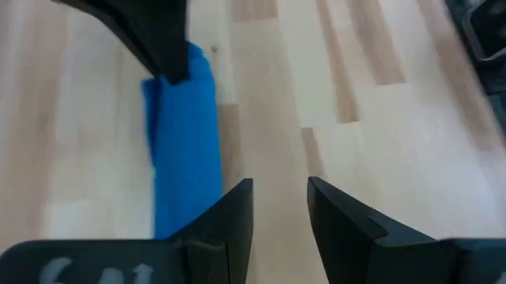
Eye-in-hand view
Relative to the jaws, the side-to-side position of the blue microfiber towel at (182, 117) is 5.9cm left.
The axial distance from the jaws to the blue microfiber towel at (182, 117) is 7.1cm.
